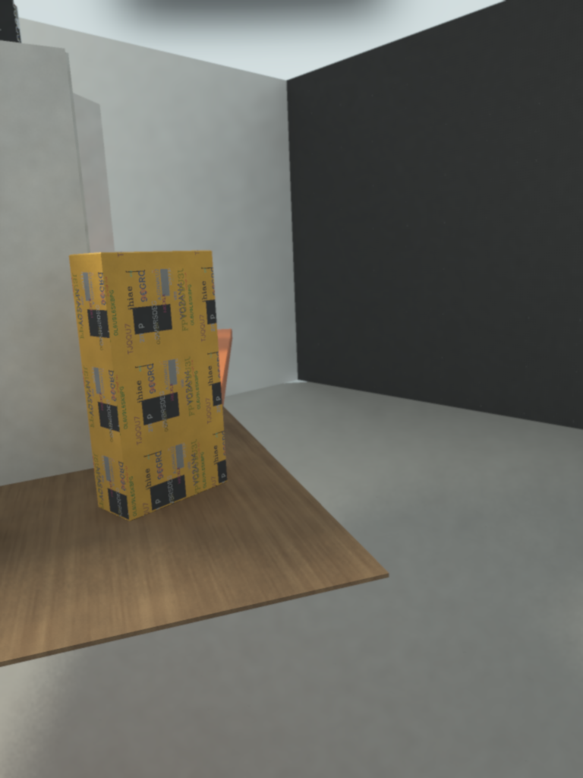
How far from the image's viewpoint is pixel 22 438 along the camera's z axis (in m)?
0.471

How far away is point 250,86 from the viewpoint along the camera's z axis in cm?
454.8

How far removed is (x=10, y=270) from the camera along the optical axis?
446 millimetres

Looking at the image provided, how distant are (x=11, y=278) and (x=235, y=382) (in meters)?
4.395

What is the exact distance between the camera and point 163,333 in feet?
1.299

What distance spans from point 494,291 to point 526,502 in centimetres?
170.3

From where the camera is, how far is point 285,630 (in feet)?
5.679

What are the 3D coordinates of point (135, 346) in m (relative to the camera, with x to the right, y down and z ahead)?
(-0.102, -0.027, 0.381)

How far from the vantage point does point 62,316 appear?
46.9 centimetres

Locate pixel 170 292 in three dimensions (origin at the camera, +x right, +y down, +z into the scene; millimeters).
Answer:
(-82, -65, 396)

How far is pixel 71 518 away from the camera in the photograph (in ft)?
1.320

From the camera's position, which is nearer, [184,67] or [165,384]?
[165,384]

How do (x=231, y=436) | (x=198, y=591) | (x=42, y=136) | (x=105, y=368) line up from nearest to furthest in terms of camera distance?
1. (x=198, y=591)
2. (x=105, y=368)
3. (x=42, y=136)
4. (x=231, y=436)

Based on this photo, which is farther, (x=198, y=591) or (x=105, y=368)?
(x=105, y=368)

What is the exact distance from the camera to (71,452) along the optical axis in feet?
1.611

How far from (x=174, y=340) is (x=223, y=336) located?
984 millimetres

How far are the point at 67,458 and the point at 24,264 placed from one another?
0.526 feet

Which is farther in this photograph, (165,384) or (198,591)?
(165,384)

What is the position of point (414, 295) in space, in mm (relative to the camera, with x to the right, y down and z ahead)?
(894, -679, 4240)

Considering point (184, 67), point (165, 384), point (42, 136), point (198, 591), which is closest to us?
point (198, 591)

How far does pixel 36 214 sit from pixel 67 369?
0.400 feet

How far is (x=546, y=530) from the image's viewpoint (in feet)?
7.490

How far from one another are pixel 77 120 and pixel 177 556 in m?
0.944
